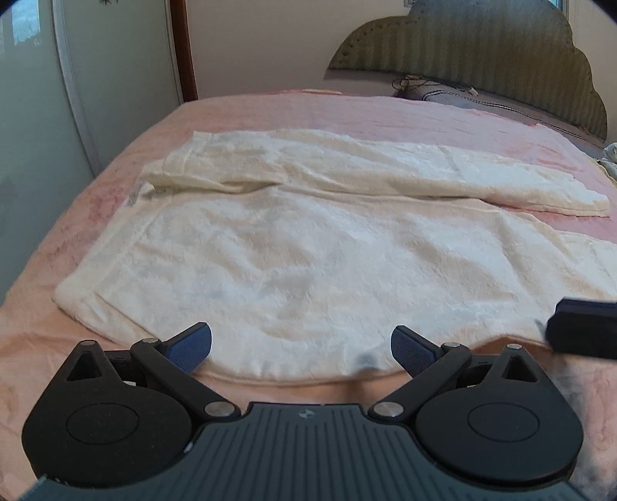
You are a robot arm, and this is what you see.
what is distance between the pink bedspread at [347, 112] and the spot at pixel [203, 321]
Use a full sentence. The pink bedspread at [347, 112] and the spot at pixel [203, 321] are 55.4 cm apart.
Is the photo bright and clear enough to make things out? Yes, the scene is well lit and mostly clear.
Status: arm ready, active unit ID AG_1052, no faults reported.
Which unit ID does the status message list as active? The active unit ID is AG_1052.
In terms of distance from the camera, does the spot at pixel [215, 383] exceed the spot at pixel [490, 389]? Yes.
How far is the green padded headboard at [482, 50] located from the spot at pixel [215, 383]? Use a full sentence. The spot at pixel [215, 383] lies at a distance from the green padded headboard at [482, 50] of about 182.0 cm.
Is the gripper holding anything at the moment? No, it doesn't appear to be holding anything.
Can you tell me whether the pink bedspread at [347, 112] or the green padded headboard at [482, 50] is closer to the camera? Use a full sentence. Checking the pink bedspread at [347, 112] against the green padded headboard at [482, 50], the one with less depth is the pink bedspread.
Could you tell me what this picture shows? A cream-coloured long-sleeved garment is spread out on a bed with a pink cover, with a dark gripper in the foreground and a padded headboard at the back.
